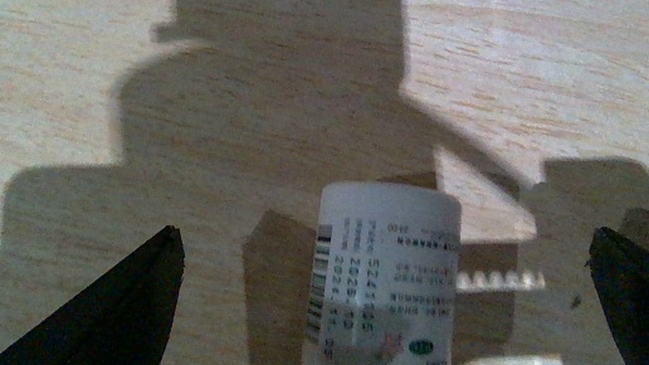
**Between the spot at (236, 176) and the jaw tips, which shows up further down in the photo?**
In the photo, the jaw tips appear further down.

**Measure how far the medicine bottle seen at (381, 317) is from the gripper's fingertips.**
15 mm in a straight line.

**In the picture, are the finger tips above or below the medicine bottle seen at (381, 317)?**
In the picture, the finger tips are above the medicine bottle seen at (381, 317).

